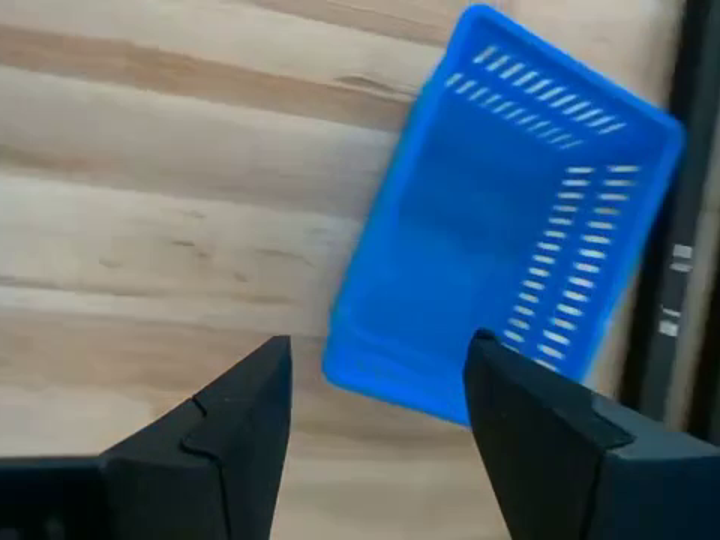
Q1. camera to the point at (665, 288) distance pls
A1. approximately 276 millimeters

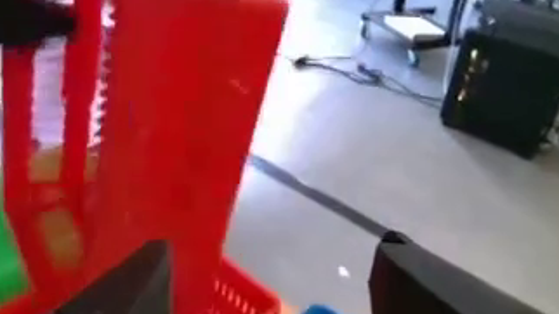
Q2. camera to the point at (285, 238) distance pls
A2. approximately 2031 millimeters

